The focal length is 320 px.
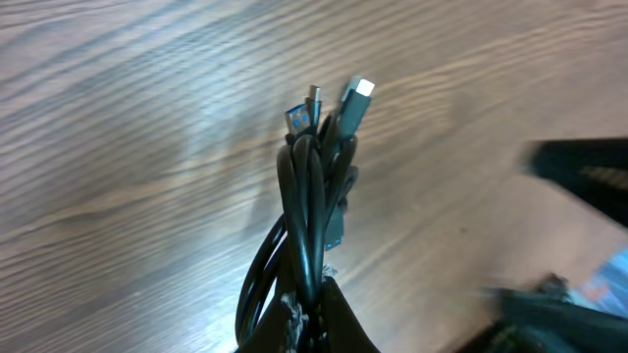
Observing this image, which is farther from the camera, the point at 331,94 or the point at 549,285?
the point at 549,285

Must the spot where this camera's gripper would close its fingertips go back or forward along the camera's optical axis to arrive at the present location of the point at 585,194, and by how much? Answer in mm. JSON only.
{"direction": "forward", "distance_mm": 62}

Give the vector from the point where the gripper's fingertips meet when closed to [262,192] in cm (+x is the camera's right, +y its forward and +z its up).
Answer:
(-4.6, 19.3, 2.0)

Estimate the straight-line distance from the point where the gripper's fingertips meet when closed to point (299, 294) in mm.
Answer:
16

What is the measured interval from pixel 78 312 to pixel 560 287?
2.018 ft

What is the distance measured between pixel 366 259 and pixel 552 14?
0.399 m

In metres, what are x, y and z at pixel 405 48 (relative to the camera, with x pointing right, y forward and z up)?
(0.094, 0.327, 0.133)

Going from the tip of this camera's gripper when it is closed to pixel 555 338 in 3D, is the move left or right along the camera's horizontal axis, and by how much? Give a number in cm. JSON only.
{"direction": "right", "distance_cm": 8.1}

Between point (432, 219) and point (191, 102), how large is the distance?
0.948 feet

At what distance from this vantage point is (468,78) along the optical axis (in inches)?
14.47

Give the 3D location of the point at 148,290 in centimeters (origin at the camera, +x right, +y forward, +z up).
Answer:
(-13.7, 26.2, -9.4)

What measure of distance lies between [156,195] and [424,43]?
30.0 cm

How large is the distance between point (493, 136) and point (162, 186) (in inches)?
14.92

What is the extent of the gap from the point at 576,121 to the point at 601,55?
0.102 meters

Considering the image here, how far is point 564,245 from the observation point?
1.635 ft

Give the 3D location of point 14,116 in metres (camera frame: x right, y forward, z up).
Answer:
(-0.202, 0.212, 0.041)

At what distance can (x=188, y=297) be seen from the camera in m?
0.276

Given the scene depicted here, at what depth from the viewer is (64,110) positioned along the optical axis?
0.222m

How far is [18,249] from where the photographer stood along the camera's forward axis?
0.223 m

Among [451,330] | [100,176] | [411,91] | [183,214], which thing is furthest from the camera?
[451,330]

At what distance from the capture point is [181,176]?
0.259 metres

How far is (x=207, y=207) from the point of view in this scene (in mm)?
271

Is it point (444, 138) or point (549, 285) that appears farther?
point (549, 285)

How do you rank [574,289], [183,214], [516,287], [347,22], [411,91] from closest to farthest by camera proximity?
1. [183,214]
2. [347,22]
3. [411,91]
4. [516,287]
5. [574,289]

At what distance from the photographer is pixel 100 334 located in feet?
0.826

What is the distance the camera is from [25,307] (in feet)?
0.752

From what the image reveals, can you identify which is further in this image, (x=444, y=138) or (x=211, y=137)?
(x=444, y=138)
